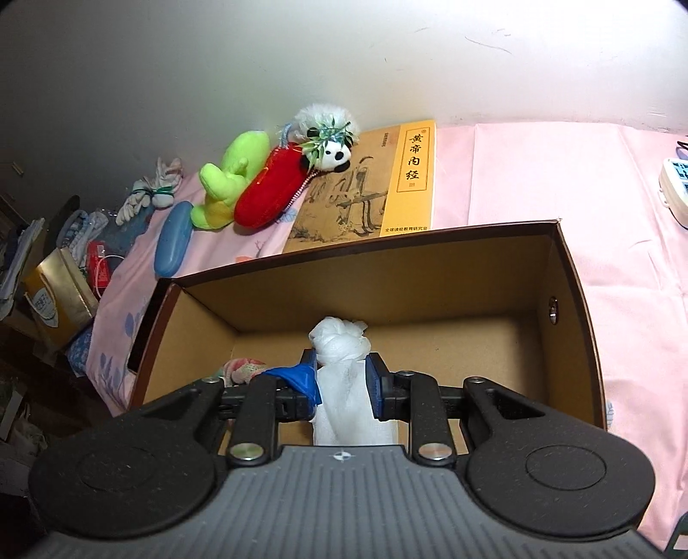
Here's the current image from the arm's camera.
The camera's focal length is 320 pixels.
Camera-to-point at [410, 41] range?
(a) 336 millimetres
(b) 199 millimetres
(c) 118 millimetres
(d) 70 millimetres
a
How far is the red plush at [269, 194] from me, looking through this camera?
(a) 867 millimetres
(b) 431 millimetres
b
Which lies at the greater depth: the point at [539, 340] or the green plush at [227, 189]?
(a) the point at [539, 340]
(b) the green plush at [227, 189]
b
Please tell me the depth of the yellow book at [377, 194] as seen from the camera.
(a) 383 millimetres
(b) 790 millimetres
a
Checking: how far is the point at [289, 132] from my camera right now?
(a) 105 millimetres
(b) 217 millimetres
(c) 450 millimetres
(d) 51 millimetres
c
